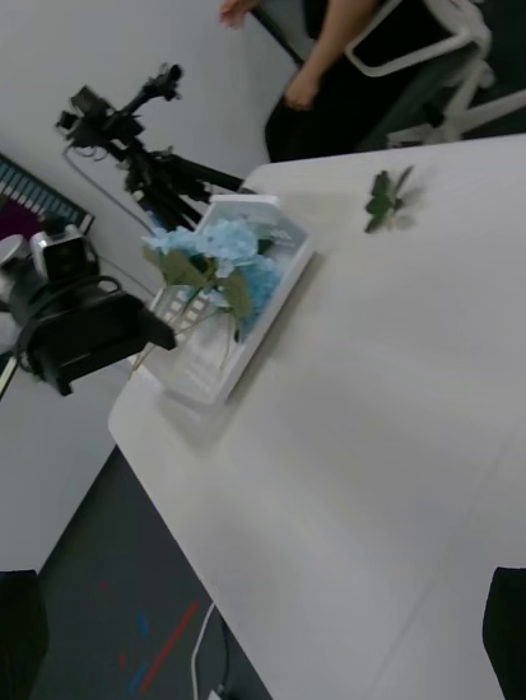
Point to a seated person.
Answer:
[338, 18]

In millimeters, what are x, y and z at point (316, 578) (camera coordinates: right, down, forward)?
(60, 257, 568)

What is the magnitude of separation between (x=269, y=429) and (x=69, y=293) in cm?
37.3

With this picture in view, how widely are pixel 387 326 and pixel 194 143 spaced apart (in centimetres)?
227.7

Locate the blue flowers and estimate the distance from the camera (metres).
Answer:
[218,248], 0.775 metres

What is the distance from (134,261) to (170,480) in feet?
6.276

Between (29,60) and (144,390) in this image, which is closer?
(144,390)

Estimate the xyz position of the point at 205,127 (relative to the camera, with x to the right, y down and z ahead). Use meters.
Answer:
(-0.304, -1.182, 2.616)

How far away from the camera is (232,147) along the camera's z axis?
2729 millimetres

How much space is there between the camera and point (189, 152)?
260.1 centimetres

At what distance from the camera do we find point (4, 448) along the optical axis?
2433 millimetres

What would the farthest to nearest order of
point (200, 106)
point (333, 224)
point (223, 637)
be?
point (200, 106) > point (223, 637) > point (333, 224)

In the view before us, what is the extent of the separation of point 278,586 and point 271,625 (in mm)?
42

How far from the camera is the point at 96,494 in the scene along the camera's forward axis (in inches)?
107.40

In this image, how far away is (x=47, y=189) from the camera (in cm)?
214.8

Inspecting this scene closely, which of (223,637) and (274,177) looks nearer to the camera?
(274,177)

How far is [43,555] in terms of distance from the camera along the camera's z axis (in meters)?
2.727

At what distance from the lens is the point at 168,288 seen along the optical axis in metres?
0.992

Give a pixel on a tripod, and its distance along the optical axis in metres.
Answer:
(145, 172), 1.154 metres

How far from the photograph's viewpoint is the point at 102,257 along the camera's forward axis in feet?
8.165
